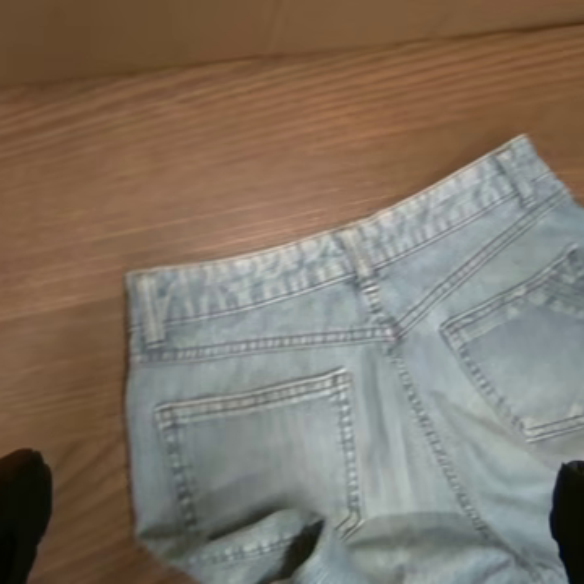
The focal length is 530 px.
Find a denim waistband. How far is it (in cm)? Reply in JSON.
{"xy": [211, 289], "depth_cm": 38.1}
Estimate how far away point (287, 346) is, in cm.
38.5
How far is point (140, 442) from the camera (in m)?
0.36
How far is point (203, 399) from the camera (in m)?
0.37
